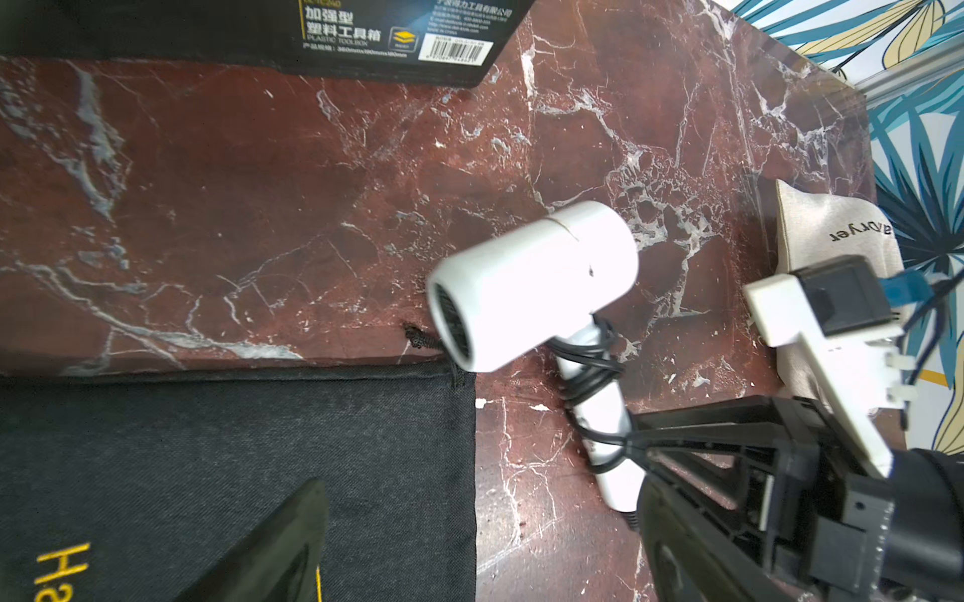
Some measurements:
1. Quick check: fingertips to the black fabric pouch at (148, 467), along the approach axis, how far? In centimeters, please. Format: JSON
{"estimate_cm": 4.0}
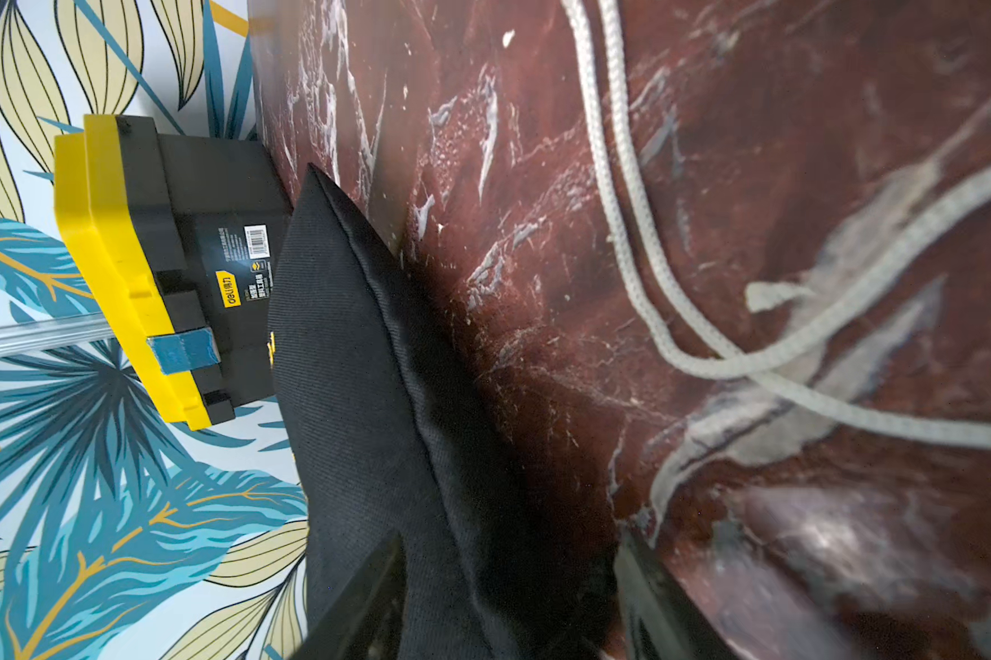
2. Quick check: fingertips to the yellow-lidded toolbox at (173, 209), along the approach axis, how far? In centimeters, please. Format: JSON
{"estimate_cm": 30.0}
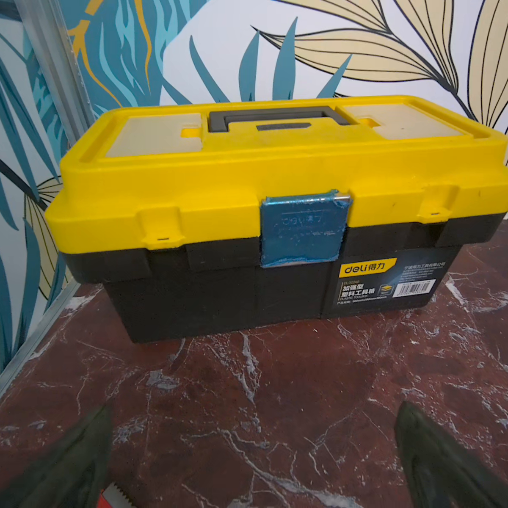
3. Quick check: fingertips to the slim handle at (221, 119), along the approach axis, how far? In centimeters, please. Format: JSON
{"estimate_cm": 23.1}
